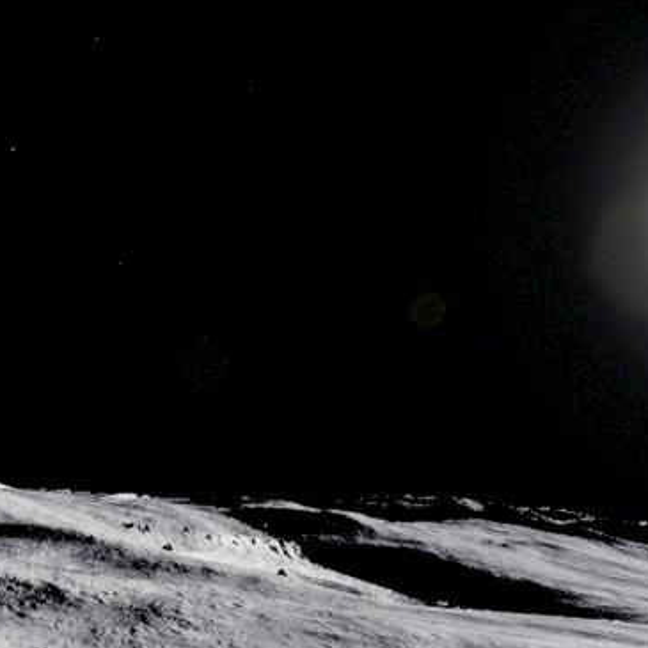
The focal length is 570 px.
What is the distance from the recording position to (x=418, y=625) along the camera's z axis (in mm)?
55280

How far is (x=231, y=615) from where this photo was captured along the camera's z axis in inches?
1914

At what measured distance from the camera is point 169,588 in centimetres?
5752

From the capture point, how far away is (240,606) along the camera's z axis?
5276cm

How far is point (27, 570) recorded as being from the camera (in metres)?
57.0

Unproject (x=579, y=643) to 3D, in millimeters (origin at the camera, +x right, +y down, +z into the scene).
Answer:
(31531, 39875, 68370)

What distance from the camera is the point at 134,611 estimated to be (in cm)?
4586

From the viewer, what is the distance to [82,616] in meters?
42.5

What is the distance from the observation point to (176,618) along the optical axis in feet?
148

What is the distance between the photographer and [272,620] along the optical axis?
48.4m
